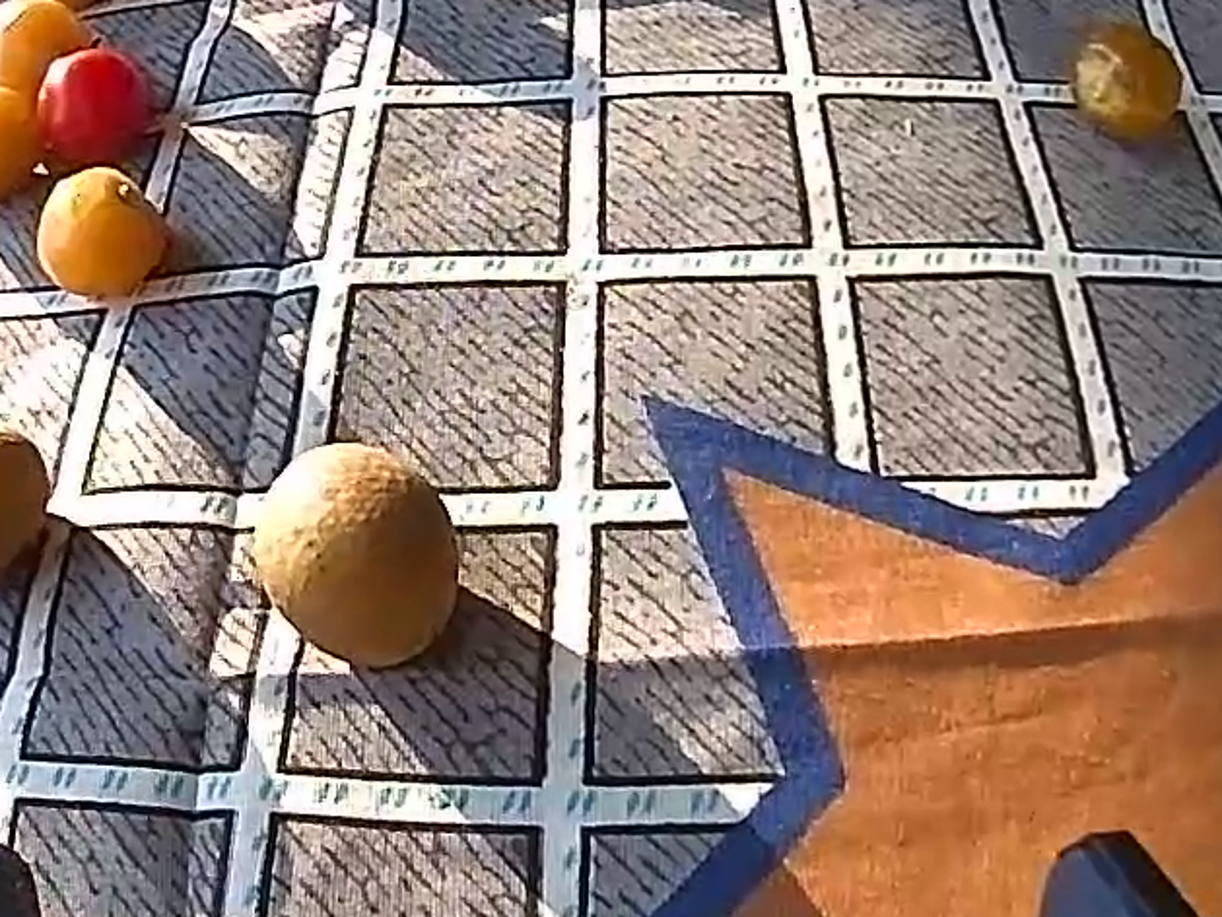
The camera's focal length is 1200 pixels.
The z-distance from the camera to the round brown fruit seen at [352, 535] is 0.143 meters.
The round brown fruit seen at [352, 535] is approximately 0.028 meters in width.
